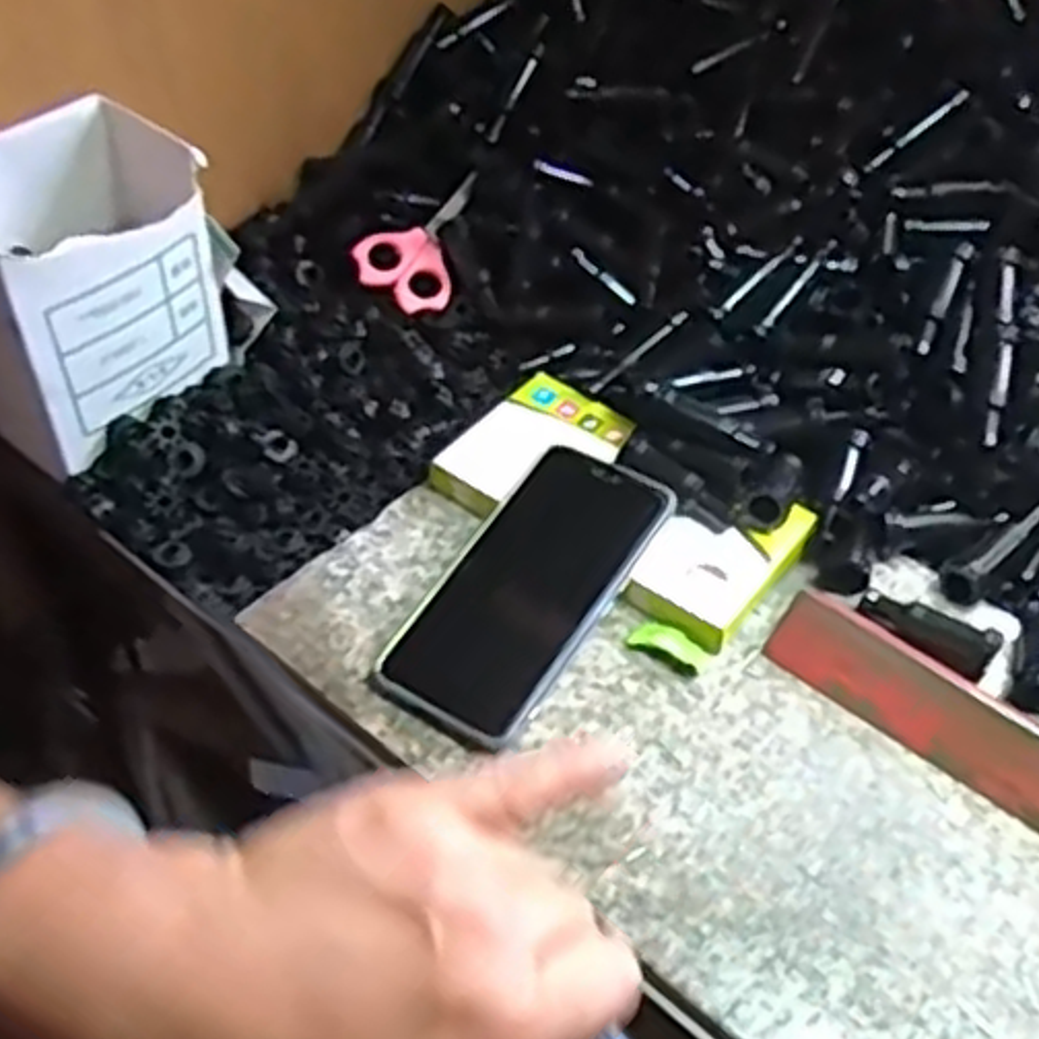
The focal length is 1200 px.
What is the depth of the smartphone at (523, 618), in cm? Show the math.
Opposite edges: (622, 466), (433, 725)
Real size parallel to the image plane ≈ 14.9 cm
Size in pixels = √((622 - 433)² + (725 - 466)²) = 321 px
Distance = focal length · real size / size in pixels = 1200 · 14.9 / 321 = 55.7 cm
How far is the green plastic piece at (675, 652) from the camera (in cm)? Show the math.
Opposite edges: (632, 628), (707, 667)
Real size parallel to the image plane ≈ 3.9 cm
Size in pixels = √((707 - 632)² + (667 - 628)²) = 85 px
Distance = focal length · real size / size in pixels = 1200 · 3.9 / 85 = 55.1 cm
